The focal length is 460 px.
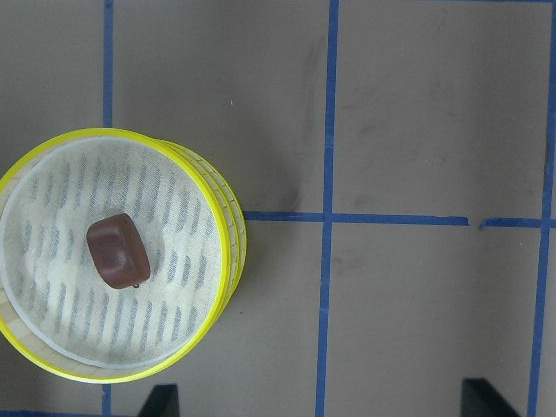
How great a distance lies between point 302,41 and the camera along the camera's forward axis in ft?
1.619

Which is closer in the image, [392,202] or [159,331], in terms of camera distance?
[159,331]

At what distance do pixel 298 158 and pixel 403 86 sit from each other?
0.135 m

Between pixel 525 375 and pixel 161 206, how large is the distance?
0.432 metres

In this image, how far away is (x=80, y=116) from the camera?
50.8cm

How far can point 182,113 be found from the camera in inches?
19.81

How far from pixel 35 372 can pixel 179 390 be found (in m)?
0.166

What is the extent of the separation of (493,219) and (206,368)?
1.169 ft

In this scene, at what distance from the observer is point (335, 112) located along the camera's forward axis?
49.6cm

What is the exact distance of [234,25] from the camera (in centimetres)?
49.6

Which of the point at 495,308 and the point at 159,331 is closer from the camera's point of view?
the point at 159,331

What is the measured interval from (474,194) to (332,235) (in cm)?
15.9

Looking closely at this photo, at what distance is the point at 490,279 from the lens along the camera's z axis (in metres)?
0.499

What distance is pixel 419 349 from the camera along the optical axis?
50.7cm

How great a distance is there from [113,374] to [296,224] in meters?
0.231

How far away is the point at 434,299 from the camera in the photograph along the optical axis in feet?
1.649

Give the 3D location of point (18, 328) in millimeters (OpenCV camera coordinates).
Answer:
(-230, 107, 411)

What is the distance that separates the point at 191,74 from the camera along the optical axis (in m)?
0.500

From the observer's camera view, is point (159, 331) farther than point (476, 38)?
No

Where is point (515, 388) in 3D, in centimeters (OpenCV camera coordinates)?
(26.4, 20.0, 50.4)

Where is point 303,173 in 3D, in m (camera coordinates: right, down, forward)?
(0.028, -0.038, 0.501)
